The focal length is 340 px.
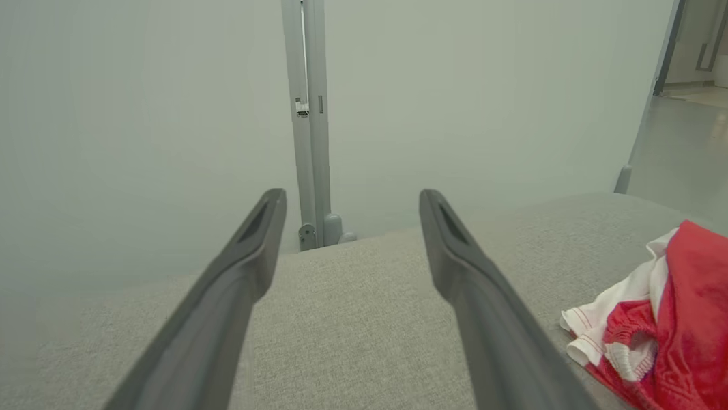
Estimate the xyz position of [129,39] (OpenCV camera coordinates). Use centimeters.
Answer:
(-35.4, -25.0, 46.0)

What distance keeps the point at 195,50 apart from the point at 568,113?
880 millimetres

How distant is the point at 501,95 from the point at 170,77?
68.4 cm

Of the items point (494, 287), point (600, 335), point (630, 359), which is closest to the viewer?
point (494, 287)

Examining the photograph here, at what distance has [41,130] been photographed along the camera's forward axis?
0.46 m

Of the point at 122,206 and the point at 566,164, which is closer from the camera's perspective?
the point at 122,206

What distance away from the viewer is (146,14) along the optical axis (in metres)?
0.46

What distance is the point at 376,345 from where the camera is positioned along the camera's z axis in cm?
27.1

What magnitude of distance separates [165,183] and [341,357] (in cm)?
47.7

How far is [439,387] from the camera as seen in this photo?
0.788 feet

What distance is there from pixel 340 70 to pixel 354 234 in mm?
355

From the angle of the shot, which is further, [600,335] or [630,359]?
[600,335]

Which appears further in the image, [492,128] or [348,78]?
[492,128]

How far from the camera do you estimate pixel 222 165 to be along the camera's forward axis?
1.942 feet

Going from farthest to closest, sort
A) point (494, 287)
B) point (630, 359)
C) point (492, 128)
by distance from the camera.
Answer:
point (492, 128)
point (630, 359)
point (494, 287)

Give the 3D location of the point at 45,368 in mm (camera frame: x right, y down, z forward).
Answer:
(-249, 129, 244)

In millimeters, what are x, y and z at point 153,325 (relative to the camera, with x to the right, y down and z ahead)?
(-186, 107, 290)

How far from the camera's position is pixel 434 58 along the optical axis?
675mm

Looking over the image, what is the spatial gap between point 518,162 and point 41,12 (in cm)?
98.7

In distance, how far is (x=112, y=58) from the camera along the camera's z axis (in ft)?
1.51

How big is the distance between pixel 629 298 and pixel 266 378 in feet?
0.93

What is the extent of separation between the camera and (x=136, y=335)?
27.8 cm

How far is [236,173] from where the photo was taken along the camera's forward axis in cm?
60.9
